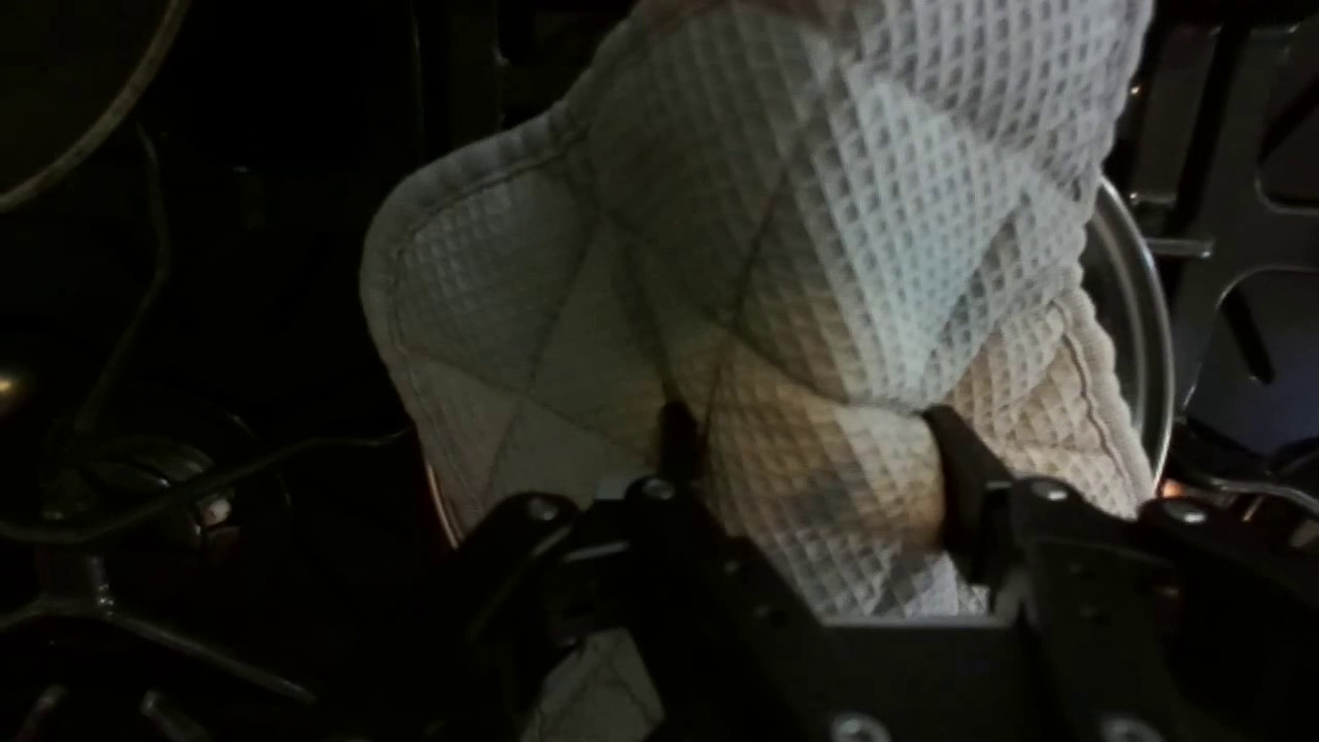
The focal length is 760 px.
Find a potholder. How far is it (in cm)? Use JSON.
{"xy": [803, 226], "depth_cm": 12.6}
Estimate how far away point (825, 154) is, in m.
0.121
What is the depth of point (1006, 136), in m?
0.129
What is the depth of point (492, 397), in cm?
16.8
